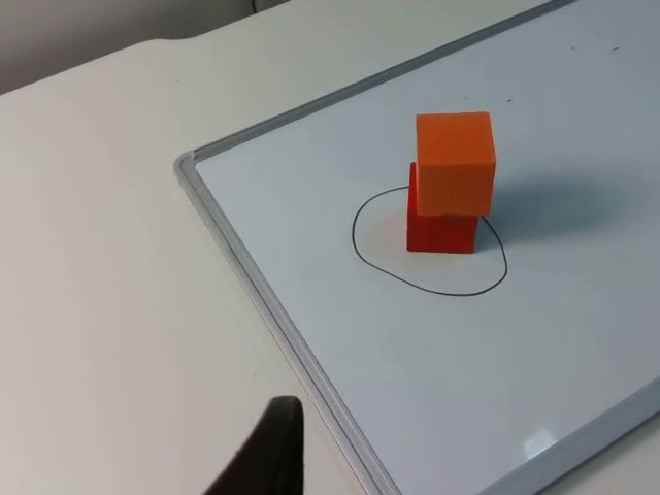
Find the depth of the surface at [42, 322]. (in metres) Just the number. 0.489
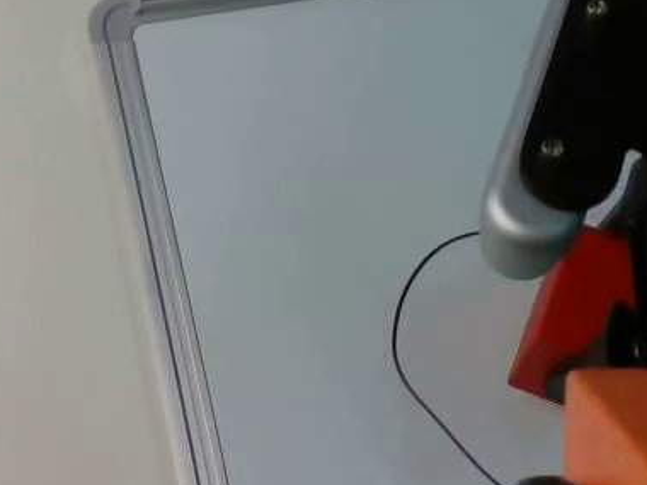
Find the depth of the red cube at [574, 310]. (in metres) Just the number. 0.351
